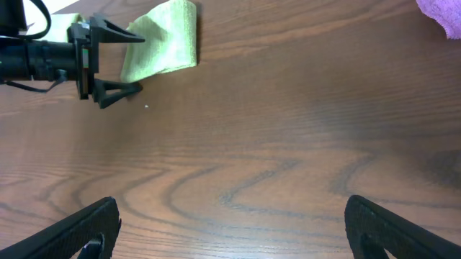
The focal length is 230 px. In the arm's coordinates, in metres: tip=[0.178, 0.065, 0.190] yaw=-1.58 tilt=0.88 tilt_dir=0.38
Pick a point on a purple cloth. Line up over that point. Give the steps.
Purple cloth: at (445, 18)
Where the gripper would land: (302, 216)
Gap right in the picture ≈ 0.177 m
Gap up in the picture ≈ 0.206 m
Picture right, in the arm's axes = (cos(yaw), sin(yaw)) = (cos(-1.58), sin(-1.58)) = (-0.009, -1.000)
Picture up, in the arm's axes = (-sin(yaw), cos(yaw)) = (1.000, -0.009)
Move = gap right · picture right + gap up · picture up = 0.177 · (-0.009, -1.000) + 0.206 · (1.000, -0.009) = (0.204, -0.179) m
Target = tip + move = (0.178, 0.065) + (0.204, -0.179) = (0.382, -0.114) m
Distance to move = √(0.204² + (-0.179)²) = 0.271 m
Lined up before the move (within 0.02 m)? 0.271 ≥ 0.02, so no
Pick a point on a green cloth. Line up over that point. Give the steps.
Green cloth: at (163, 55)
Where the gripper would land: (302, 216)
Gap right in the picture ≈ -0.204 m
Gap up in the picture ≈ 0.265 m
Picture right, in the arm's axes = (cos(yaw), sin(yaw)) = (cos(-1.58), sin(-1.58)) = (-0.009, -1.000)
Picture up, in the arm's axes = (-sin(yaw), cos(yaw)) = (1.000, -0.009)
Move = gap right · picture right + gap up · picture up = -0.204 · (-0.009, -1.000) + 0.265 · (1.000, -0.009) = (0.267, 0.202) m
Target = tip + move = (0.178, 0.065) + (0.267, 0.202) = (0.445, 0.267) m
Distance to move = √(0.267² + 0.202²) = 0.335 m
Lined up before the move (within 0.02 m)? 0.335 ≥ 0.02, so no
